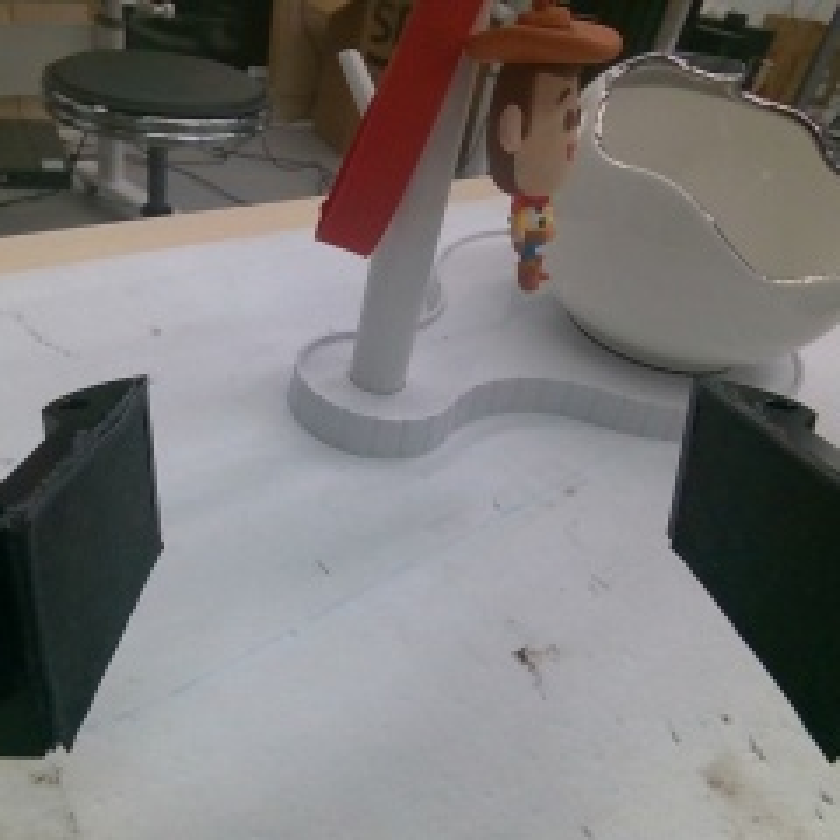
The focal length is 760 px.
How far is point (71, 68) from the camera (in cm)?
108.2
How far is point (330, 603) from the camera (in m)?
0.20
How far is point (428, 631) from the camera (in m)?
0.20
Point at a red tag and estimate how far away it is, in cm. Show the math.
Pixel: (362, 201)
Endpoints: (371, 107), (429, 133)
Size in pixels = √((429 − 371)² + (133 − 107)²) = 64 px
Physical size ≈ 1.7 cm
Distance from the camera = focal length × physical size / size in pixels = 760 × 1.7 / 64 = 20.2 cm
